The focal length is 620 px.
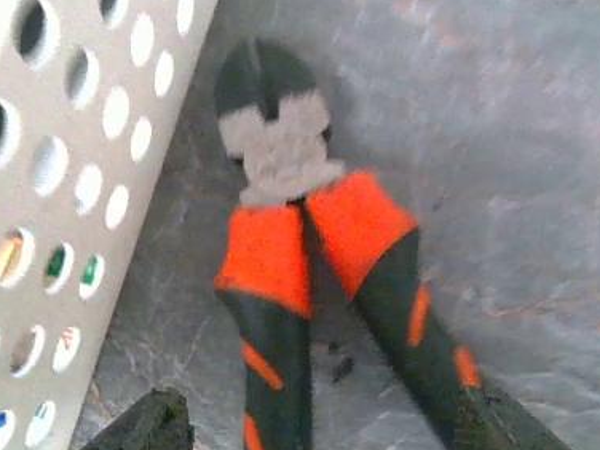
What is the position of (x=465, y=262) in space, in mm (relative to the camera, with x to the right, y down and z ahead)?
(38, 9, 140)

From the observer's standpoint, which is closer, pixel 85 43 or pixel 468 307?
pixel 85 43

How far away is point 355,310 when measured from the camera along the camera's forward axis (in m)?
0.139

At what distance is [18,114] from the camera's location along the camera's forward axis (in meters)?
0.090

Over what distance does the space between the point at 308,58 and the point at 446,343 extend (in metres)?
0.078

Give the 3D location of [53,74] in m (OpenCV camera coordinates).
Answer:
(-0.038, -0.023, 0.098)

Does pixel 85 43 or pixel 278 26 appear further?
pixel 278 26

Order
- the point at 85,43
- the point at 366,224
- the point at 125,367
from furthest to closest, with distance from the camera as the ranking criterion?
the point at 125,367 → the point at 366,224 → the point at 85,43

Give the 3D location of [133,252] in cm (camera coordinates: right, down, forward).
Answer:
(-4.1, 0.7, 15.4)

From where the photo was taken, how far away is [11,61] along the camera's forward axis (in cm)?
8.5

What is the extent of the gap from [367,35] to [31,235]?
9.4cm

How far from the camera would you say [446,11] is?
0.154m

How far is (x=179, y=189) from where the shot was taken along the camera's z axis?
0.156 metres

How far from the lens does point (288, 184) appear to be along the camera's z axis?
0.138 meters

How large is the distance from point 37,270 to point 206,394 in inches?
2.09

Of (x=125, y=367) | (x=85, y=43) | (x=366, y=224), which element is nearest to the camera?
(x=85, y=43)

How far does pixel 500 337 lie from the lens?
0.447 feet

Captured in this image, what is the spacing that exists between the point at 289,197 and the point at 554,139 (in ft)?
0.211

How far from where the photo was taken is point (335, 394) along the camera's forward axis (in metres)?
0.138

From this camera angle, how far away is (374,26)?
15.5cm

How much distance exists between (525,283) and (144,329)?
9.0cm

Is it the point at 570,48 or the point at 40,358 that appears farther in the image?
the point at 570,48

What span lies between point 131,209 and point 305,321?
4.8cm
